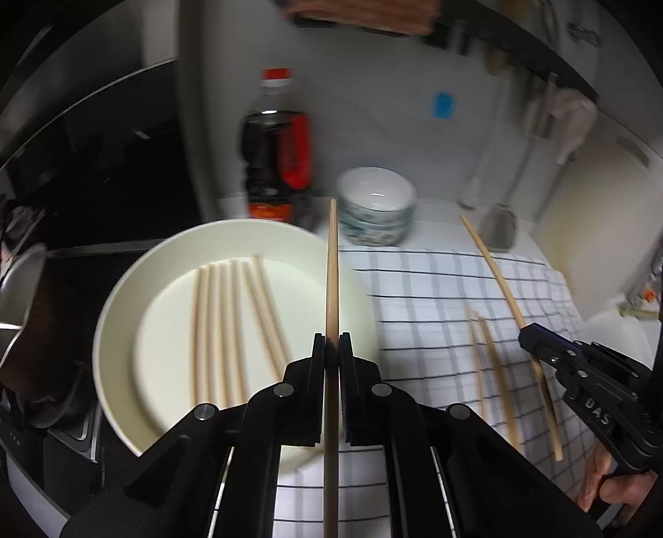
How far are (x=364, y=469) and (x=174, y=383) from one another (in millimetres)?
215

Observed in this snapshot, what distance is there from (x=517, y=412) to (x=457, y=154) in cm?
42.7

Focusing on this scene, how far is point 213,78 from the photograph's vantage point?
0.26 meters

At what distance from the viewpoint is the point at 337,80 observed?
288 mm

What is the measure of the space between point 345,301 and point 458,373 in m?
0.17

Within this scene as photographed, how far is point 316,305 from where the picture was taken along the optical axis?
298 millimetres

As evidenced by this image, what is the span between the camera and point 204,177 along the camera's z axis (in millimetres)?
346

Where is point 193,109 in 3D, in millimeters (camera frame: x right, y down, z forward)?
(-192, -233, 257)

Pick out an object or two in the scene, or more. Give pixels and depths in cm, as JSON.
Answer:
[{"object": "white round plate", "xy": [120, 315], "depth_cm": 21.8}]

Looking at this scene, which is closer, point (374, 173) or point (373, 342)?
point (373, 342)

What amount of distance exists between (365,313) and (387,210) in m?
0.16

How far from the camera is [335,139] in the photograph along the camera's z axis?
36.4cm

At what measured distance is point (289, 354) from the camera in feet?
0.83

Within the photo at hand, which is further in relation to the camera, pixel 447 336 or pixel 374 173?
pixel 374 173

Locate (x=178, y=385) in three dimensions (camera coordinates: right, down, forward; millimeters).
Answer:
(-161, 114, 214)

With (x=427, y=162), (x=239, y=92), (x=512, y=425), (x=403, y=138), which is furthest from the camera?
(x=427, y=162)

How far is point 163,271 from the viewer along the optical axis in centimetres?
27.9

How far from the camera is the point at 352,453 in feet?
0.68
